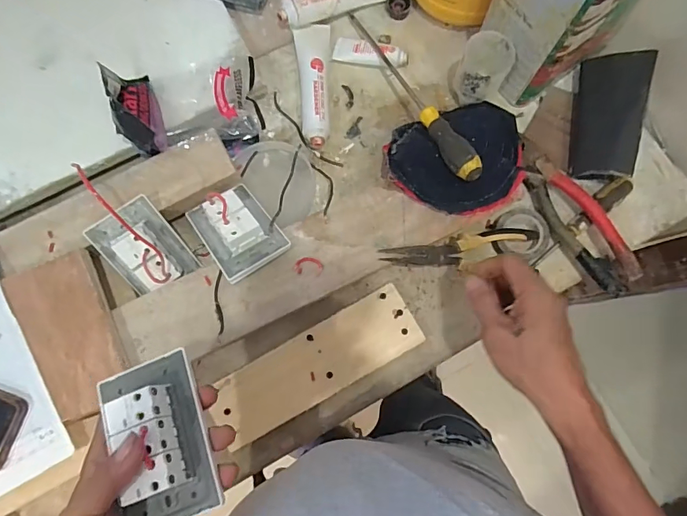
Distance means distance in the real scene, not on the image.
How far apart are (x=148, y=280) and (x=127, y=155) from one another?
7.18 inches

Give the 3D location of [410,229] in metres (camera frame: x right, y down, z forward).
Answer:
(0.078, -0.033, 0.510)

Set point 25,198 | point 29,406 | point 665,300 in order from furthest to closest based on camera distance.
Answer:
point 665,300, point 25,198, point 29,406

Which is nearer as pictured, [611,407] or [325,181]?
[325,181]

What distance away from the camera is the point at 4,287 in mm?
483

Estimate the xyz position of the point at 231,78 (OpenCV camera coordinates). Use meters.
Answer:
(-0.134, -0.215, 0.531)

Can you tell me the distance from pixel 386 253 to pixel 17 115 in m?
0.497

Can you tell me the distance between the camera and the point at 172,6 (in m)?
0.590

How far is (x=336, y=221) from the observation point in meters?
0.511

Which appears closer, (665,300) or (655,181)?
(655,181)

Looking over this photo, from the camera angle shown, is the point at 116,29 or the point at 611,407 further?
the point at 611,407

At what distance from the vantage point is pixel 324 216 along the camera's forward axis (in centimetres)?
51.0

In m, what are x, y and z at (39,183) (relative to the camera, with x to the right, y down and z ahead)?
(-0.383, -0.094, 0.559)

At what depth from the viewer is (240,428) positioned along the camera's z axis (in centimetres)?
49.9

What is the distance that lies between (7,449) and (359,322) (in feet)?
1.249

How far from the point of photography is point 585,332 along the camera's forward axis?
4.655 ft

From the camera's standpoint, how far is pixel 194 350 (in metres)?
0.477

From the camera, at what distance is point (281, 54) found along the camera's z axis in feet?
2.037

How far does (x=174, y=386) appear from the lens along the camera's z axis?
13.59 inches

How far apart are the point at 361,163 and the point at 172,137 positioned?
23.8cm

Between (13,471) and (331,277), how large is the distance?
1.245ft

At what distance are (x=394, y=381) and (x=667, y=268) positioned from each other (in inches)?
19.26

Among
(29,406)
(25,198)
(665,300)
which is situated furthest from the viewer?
(665,300)
